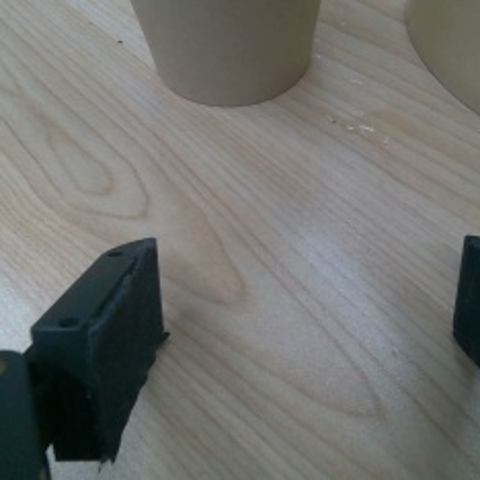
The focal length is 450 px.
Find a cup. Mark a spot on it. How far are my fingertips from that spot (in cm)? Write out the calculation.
Where the fingertips would meet: pixel (305, 259), depth ≈ 11.2 cm
Cup: pixel (232, 40), depth ≈ 11.9 cm
Forward = object depth - fingertip depth = 11.9 - 11.2 = 0.7 cm
Right of the fingertips ≈ -1.9 cm
Down from the fingertips ≈ -5.8 cm
Total distance = √(forward² + right² + down²) = √(0.7² + (-1.9)² + (-5.8)²) = 6.1 cm
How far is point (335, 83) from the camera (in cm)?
14.6
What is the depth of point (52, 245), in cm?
11.6
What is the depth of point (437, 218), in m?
0.12
